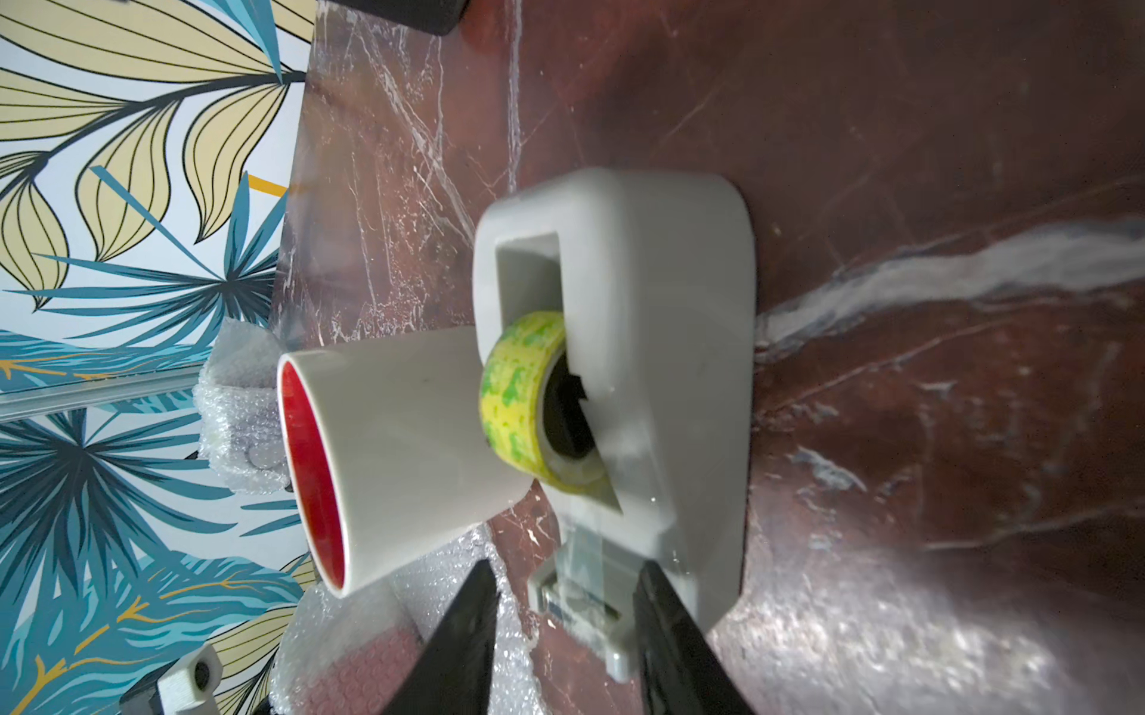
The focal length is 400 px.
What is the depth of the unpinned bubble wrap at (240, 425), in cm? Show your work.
Real size: about 20.1 cm
Opposite edges: (236, 321), (243, 491)
Size in the image = sqrt((243 - 236)^2 + (491 - 321)^2) = 170 px
Depth = focal length * real size / size in the image = 400 * 20.1 / 170 = 47.3 cm
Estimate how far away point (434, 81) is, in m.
0.195
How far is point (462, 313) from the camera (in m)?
0.210
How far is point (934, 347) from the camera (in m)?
0.080
